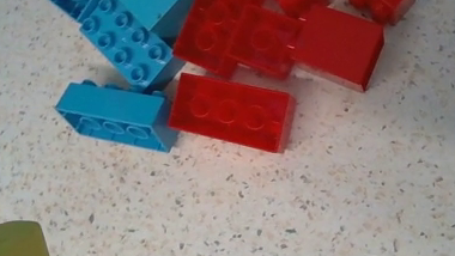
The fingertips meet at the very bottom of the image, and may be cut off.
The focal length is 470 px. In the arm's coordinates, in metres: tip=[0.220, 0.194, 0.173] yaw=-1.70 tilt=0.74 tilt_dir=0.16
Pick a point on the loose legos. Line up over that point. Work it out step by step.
Loose legos: pixel (238, 36)
Where the gripper would land: (349, 206)
Offset right in the picture ≈ -0.053 m
Offset up in the picture ≈ 0.091 m
Picture right, in the arm's axes = (cos(yaw), sin(yaw)) = (cos(-1.70), sin(-1.70)) = (-0.129, -0.992)
Picture up, in the arm's axes = (-sin(yaw), cos(yaw)) = (0.992, -0.129)
Move = offset right × picture right + offset up × picture up = -0.053 × (-0.129, -0.992) + 0.091 × (0.992, -0.129) = (0.097, 0.041) m
New position = tip + move = (0.220, 0.194) + (0.097, 0.041) = (0.317, 0.235) m
Distance to move = √(0.097² + 0.041²) = 0.105 m
Lined up before moving (within 0.02 m)? 0.105 ≥ 0.02, so no
